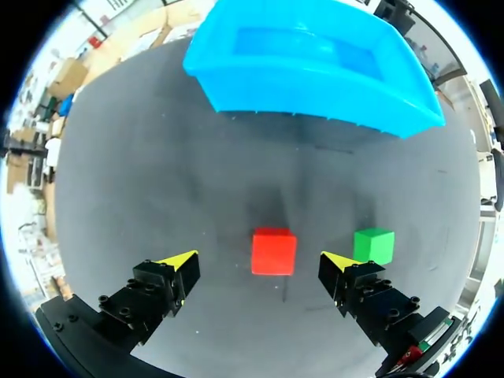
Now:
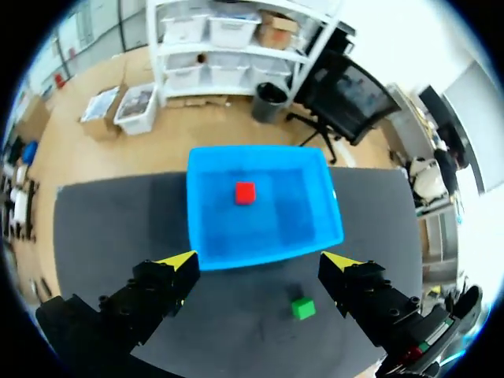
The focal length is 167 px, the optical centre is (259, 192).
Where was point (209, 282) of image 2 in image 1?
[214, 150]
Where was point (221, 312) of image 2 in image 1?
[222, 216]
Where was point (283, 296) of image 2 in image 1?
[344, 212]
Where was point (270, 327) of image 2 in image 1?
[306, 273]
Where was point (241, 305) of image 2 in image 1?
[263, 208]
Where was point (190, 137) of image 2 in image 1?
hidden
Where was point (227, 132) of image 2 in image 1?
hidden
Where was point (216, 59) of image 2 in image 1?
out of view
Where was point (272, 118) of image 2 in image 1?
hidden
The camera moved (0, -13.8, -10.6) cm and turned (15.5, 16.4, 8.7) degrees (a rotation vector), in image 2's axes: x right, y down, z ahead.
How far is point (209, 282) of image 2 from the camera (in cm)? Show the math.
Match in image 1: (214, 150)
Lens distortion: too large to triangulate
Estimated depth ≈ 23.5 cm
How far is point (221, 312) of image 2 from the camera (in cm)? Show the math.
Match in image 1: (222, 216)
Lens distortion: too large to triangulate
Estimated depth ≈ 22.1 cm
